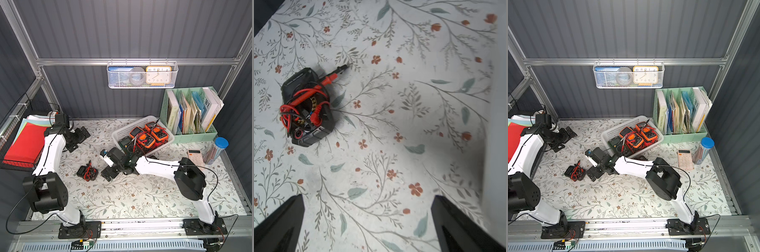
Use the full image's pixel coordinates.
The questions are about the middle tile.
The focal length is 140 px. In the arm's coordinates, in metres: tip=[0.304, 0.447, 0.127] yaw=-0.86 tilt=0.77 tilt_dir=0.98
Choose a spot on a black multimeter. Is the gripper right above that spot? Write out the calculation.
Black multimeter: at (307, 107)
Where the gripper would land: (390, 183)
Offset right in the image ≈ -0.117 m
Offset up in the image ≈ 0.101 m
Image right, in the arm's axes = (cos(yaw), sin(yaw)) = (cos(-0.86), sin(-0.86)) = (0.652, -0.758)
Image up, in the arm's axes = (-sin(yaw), cos(yaw)) = (0.758, 0.652)
Move = offset right · image right + offset up · image up = -0.117 · (0.652, -0.758) + 0.101 · (0.758, 0.652) = (0.000, 0.155) m
Target = tip + move = (0.304, 0.447) + (0.000, 0.155) = (0.304, 0.602) m
Distance to move = √(0.000² + 0.155²) = 0.155 m
Lined up (within 0.02 m)? 0.155 ≥ 0.02, so no
